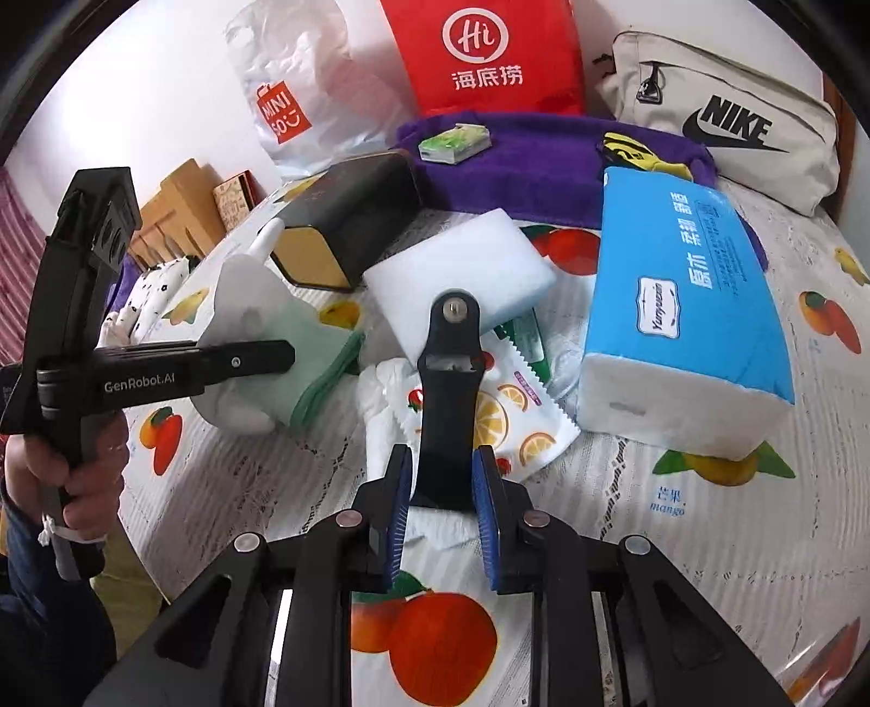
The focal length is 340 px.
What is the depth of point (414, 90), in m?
0.354
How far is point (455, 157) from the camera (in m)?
0.312
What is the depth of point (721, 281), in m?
0.093
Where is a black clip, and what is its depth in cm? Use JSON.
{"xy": [448, 402], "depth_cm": 13.2}
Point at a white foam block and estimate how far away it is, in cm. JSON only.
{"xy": [457, 272], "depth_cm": 15.4}
